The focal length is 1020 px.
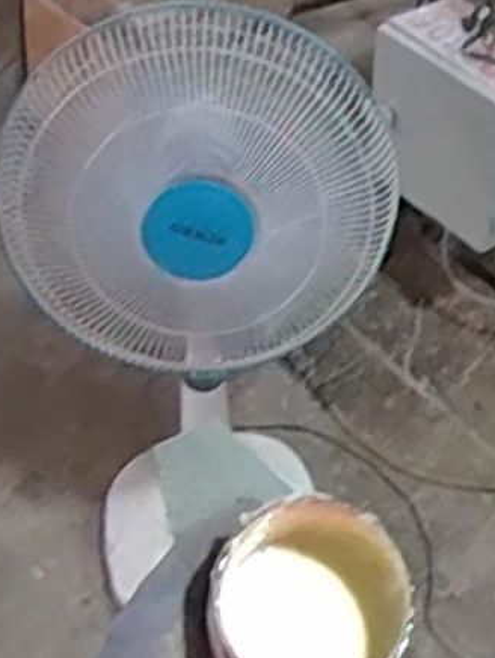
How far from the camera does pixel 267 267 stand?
1.13m

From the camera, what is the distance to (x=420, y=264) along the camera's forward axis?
2.24 meters

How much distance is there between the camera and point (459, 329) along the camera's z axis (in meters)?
2.04

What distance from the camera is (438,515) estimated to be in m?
1.73

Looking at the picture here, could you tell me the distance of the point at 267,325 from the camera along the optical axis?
1.18m

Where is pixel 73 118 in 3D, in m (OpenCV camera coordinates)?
(-0.182, -0.222, 1.066)

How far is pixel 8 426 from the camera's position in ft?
6.40

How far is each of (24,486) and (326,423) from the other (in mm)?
539

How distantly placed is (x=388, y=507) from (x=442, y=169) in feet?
1.89

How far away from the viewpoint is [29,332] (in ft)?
6.80

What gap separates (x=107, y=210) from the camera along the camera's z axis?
1.11 metres

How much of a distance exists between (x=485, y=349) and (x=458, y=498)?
36.1 centimetres

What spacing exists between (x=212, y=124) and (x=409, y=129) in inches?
27.63

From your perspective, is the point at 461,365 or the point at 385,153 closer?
the point at 385,153

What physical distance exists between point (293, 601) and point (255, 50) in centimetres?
73.3

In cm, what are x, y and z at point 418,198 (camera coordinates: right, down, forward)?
(30.3, -23.2, 176.7)

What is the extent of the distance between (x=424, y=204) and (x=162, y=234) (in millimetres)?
796

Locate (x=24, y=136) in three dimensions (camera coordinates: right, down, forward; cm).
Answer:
(-23.8, -20.9, 109.9)

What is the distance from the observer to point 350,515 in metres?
0.44
